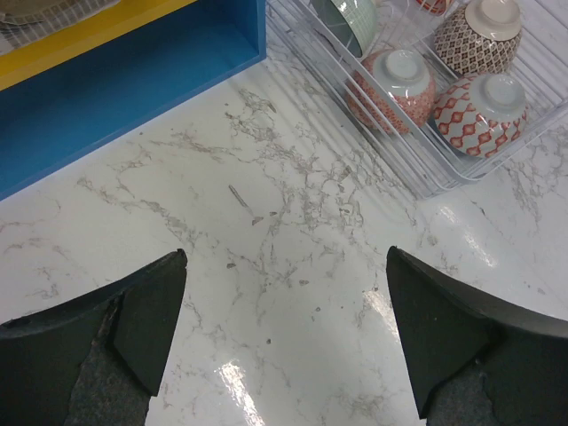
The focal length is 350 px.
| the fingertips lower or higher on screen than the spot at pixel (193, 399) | Higher. |
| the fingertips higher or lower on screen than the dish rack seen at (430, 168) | Lower. |
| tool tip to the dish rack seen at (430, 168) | 36.6 cm. |
